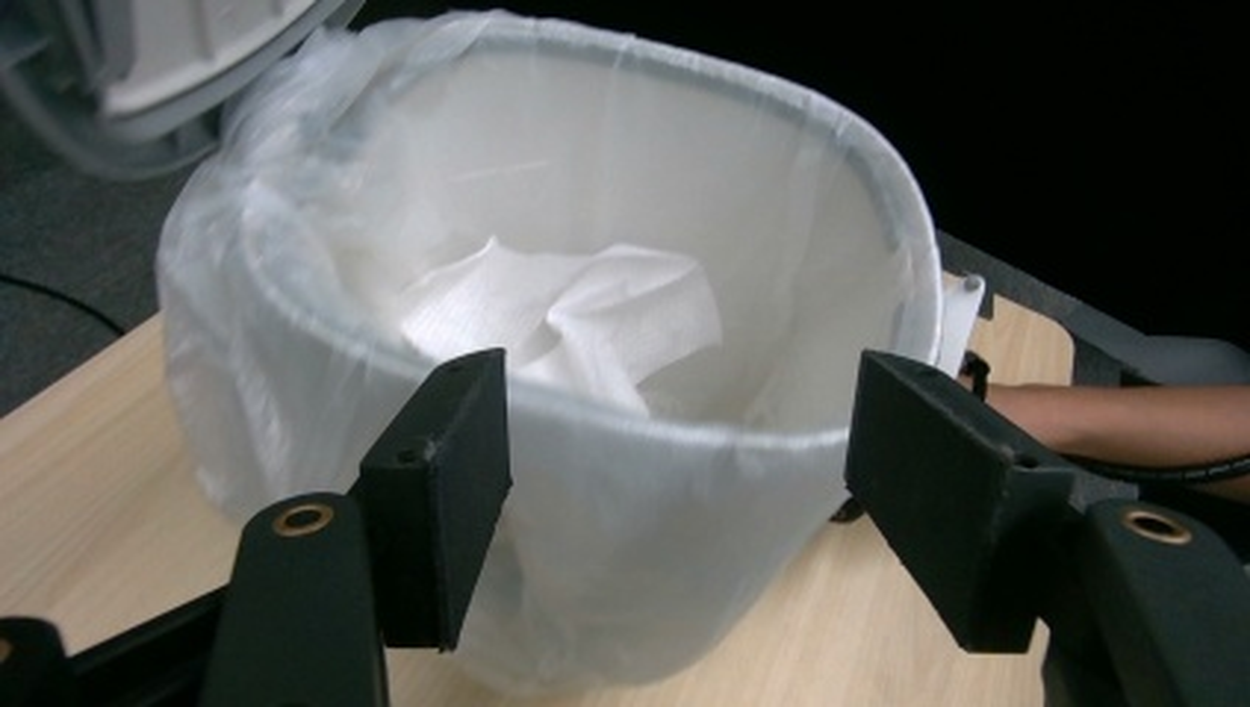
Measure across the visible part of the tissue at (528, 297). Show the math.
Physical span: about 13.6 cm
Endpoints: (432, 271), (705, 347)
Apparent span = sqrt((705 - 432)^2 + (347 - 271)^2) = 283 px
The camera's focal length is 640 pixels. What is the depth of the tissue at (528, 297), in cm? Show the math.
Distance = focal length * physical span / apparent span = 640 * 13.6 / 283 = 30.8 cm
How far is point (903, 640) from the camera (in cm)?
37.2
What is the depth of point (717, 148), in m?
0.273
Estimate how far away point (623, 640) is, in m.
0.206
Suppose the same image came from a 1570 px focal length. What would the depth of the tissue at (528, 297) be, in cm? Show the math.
Distance = focal length * physical span / apparent span = 1570 * 13.6 / 283 = 75.4 cm
